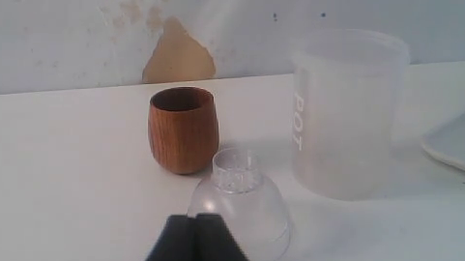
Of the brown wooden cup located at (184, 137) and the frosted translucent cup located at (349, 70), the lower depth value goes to the frosted translucent cup.
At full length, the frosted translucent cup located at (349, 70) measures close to 163 mm.
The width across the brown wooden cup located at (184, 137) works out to 73 mm.
